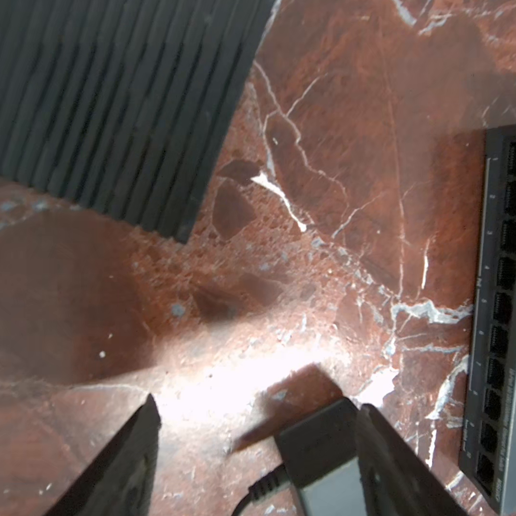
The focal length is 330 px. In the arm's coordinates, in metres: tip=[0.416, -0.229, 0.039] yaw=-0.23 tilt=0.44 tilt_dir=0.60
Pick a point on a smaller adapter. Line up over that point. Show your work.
Smaller adapter: at (321, 446)
Spot straight below the gripper: (230, 373)
Gap right in the image ~ 0.030 m
Gap up in the image ~ -0.024 m
Image right, in the arm's axes = (cos(yaw), sin(yaw)) = (cos(-0.23), sin(-0.23)) = (0.974, -0.228)
Image up, in the arm's axes = (-sin(yaw), cos(yaw)) = (0.228, 0.974)
Move = gap right * image right + gap up * image up = 0.030 * (0.974, -0.228) + (-0.024) * (0.228, 0.974) = (0.024, -0.030) m
Target = tip + move = (0.416, -0.229) + (0.024, -0.030) = (0.440, -0.259) m
Distance to move = sqrt(0.024**2 + (-0.030)**2) = 0.038 m
Lined up before the move (within 0.02 m)? 0.038 >= 0.02, so no
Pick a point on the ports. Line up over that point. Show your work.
Ports: at (507, 281)
Spot straight below the gripper: (230, 373)
Gap right in the image ~ 0.116 m
Gap up in the image ~ 0.026 m
Image right, in the arm's axes = (cos(yaw), sin(yaw)) = (cos(-0.23), sin(-0.23)) = (0.974, -0.228)
Image up, in the arm's axes = (-sin(yaw), cos(yaw)) = (0.228, 0.974)
Move = gap right * image right + gap up * image up = 0.116 * (0.974, -0.228) + 0.026 * (0.228, 0.974) = (0.119, -0.001) m
Target = tip + move = (0.416, -0.229) + (0.119, -0.001) = (0.535, -0.230) m
Distance to move = sqrt(0.119**2 + (-0.001)**2) = 0.119 m
Lined up before the move (within 0.02 m)? 0.119 >= 0.02, so no
